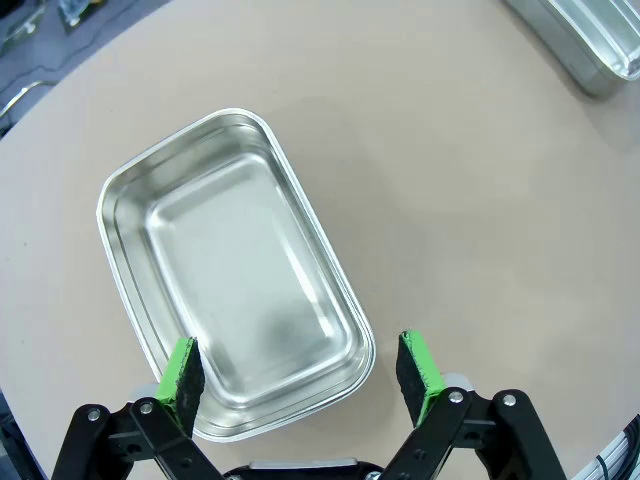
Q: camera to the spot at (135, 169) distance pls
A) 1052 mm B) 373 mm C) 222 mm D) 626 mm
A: C) 222 mm
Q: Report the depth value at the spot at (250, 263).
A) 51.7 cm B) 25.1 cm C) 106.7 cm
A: B) 25.1 cm
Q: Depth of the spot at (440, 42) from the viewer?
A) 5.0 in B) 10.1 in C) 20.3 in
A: B) 10.1 in
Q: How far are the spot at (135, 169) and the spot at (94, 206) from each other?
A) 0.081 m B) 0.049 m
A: A) 0.081 m
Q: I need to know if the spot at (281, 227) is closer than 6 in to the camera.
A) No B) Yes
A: A) No
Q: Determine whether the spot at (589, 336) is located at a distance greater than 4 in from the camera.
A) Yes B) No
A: A) Yes
